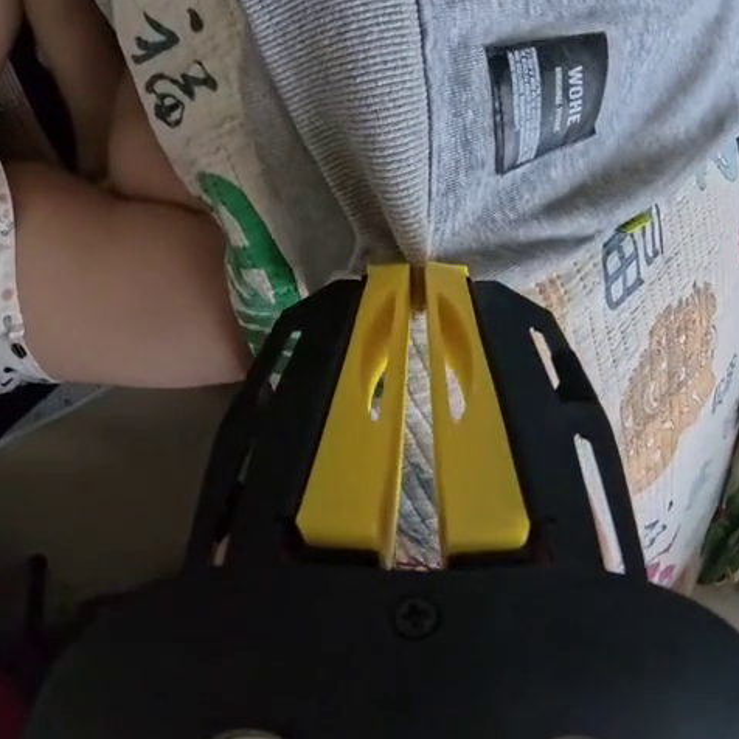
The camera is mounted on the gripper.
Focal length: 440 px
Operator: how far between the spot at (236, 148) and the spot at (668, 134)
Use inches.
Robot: 13 in or so.
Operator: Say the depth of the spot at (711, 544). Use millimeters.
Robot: It's 982 mm away.
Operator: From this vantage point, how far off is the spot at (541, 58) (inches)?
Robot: I'd say 7 in.
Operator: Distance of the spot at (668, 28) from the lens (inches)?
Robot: It's roughly 9 in from the lens.
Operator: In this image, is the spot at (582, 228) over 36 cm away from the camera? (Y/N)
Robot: N.
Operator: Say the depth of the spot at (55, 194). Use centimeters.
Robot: It's 40 cm away.
